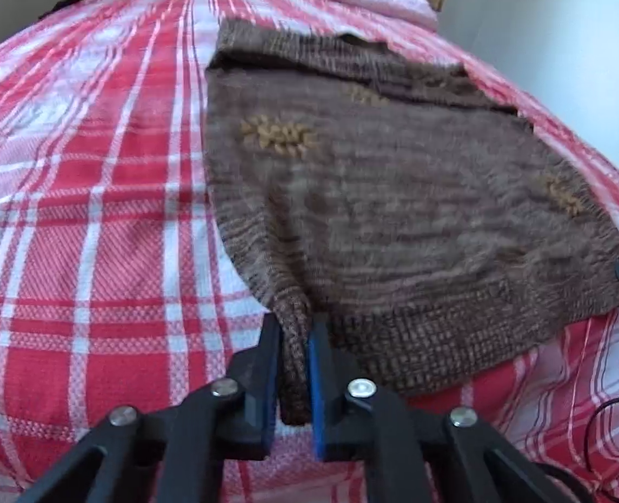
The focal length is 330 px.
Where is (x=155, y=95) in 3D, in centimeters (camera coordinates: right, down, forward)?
(-13.1, -13.4, 24.0)

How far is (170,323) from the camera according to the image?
4.71 inches

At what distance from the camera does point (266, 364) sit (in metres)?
0.085

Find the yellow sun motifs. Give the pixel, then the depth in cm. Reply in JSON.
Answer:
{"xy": [279, 135], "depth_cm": 21.5}

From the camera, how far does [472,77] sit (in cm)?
61.0

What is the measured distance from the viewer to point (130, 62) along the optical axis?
0.985 ft

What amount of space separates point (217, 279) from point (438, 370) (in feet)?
0.340

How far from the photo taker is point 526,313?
0.161 m

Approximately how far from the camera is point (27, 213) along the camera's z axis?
13.0cm

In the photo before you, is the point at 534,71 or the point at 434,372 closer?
the point at 434,372

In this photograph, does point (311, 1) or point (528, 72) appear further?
point (528, 72)

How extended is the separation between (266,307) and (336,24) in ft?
2.547

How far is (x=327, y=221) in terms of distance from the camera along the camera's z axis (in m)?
0.169

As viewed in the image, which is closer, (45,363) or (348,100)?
(45,363)

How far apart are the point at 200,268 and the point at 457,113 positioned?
0.347 m

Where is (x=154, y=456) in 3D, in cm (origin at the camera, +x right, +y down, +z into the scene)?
(-3.4, 4.7, 5.8)

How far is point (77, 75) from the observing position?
0.847ft

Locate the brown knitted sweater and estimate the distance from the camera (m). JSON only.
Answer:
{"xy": [389, 196], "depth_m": 0.195}

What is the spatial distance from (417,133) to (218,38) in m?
0.280
